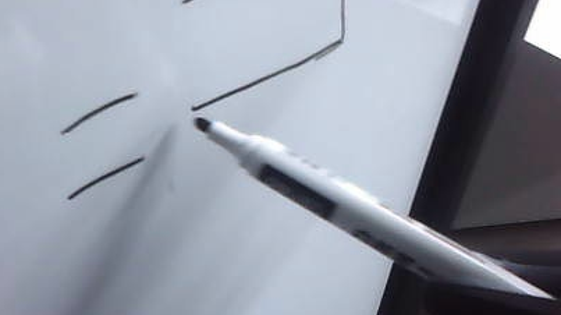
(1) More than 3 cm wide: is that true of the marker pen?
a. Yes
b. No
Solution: b
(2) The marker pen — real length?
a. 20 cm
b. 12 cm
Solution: b
